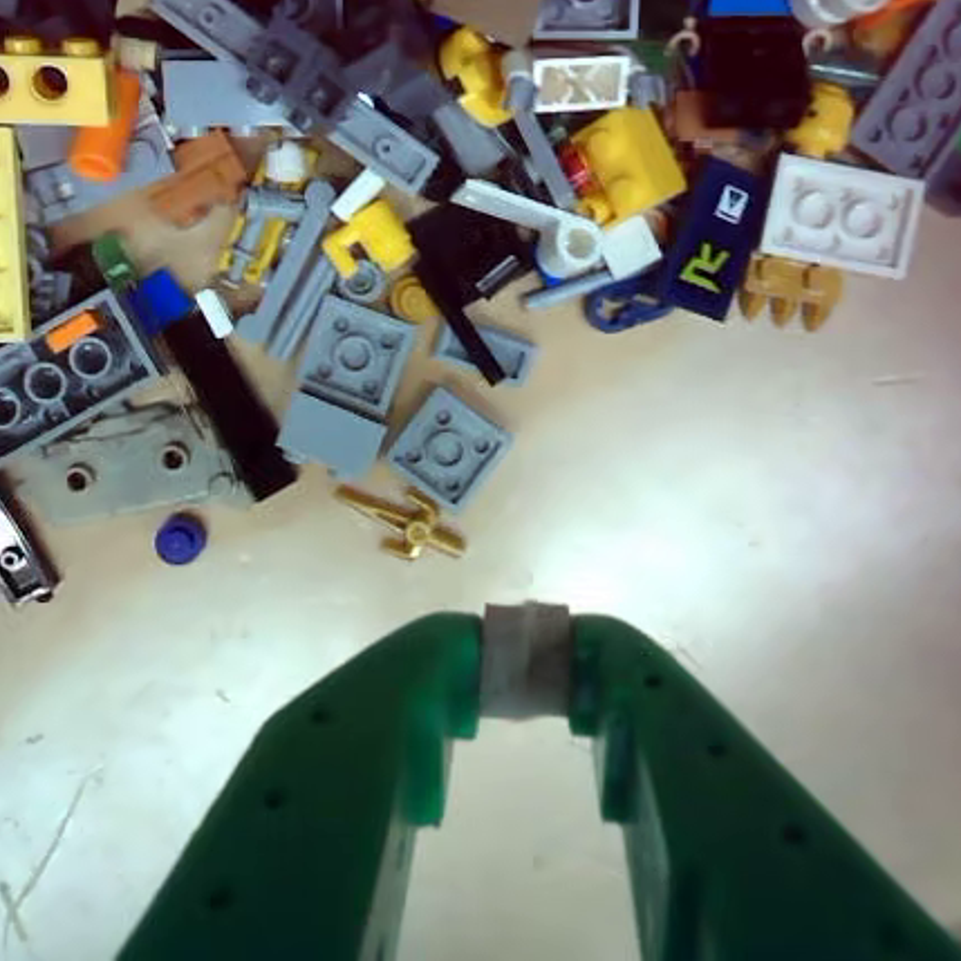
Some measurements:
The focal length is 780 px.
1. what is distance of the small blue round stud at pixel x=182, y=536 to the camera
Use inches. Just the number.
5.3
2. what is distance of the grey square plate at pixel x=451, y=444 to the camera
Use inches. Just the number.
5.5
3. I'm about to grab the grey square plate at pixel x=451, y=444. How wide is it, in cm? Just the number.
1.7
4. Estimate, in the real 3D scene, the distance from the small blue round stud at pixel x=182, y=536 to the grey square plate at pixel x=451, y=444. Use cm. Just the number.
5.0
